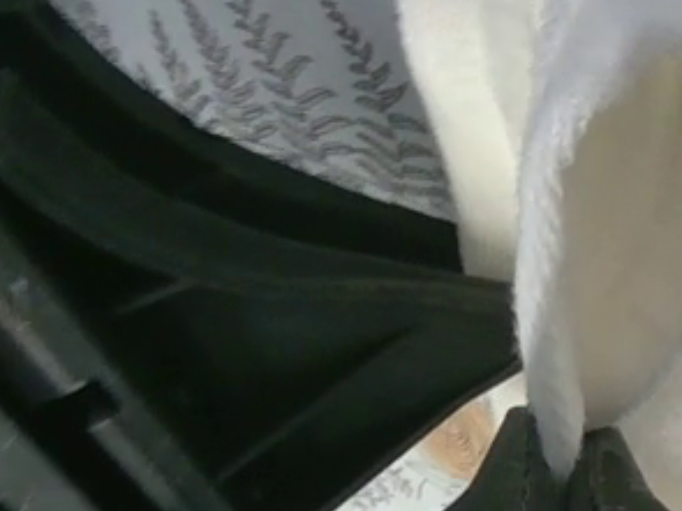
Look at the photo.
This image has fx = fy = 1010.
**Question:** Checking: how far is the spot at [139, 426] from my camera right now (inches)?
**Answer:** 7.1

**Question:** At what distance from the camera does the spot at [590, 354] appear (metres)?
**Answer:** 0.139

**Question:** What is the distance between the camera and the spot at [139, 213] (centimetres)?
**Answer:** 17.2

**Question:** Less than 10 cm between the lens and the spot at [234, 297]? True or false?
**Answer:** False

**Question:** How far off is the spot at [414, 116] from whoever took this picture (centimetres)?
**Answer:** 23.6

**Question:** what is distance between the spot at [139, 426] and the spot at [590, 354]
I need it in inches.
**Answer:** 3.2

